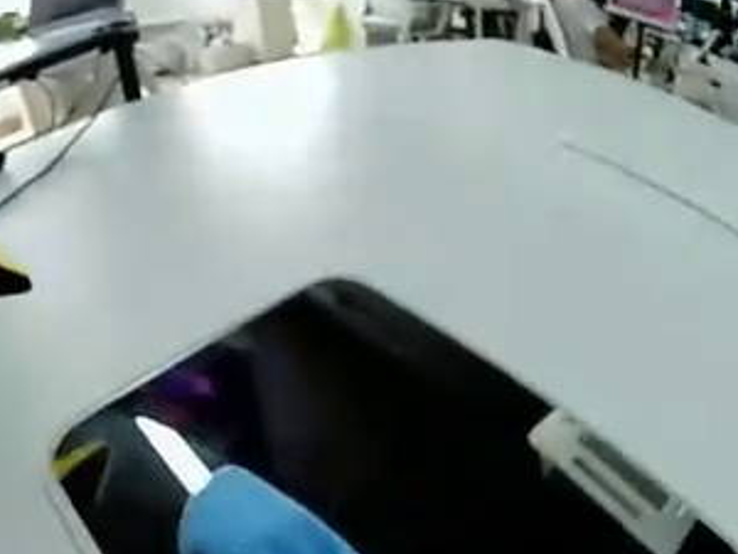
### Which is farther out, the surface at (99,508) or the surface at (89,311)?
surface at (89,311)

### The surface at (193,380) is how far from the camera? Give it in millimeters.
193

### Is the surface at (623,222) less than 100 mm away from where the picture was taken?
no

### How far away does the surface at (99,210) sit from the point where this was shot? Give it in millimeters.
332

### How far away from the viewer does the surface at (259,57) sit? Give it in millimeters.
4321

### Measure how far the surface at (623,222) and the surface at (259,57) are from each other. Give it in millimeters.
4560

### From this vantage point, how far off is the surface at (485,294)? Give it in millimeters.
253

